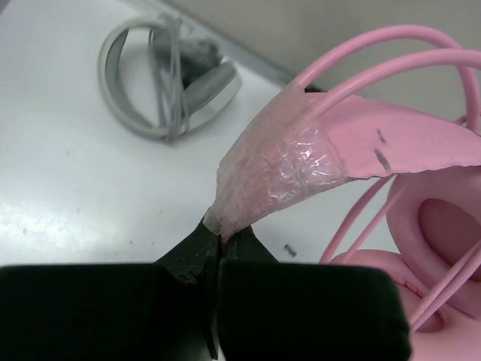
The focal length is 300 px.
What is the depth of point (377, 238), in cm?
62.8
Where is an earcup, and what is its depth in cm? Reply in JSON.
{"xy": [434, 218], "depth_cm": 18.4}
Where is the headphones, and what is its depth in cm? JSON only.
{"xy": [201, 84], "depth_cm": 42.6}
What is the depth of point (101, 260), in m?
0.401
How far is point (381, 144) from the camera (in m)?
0.104
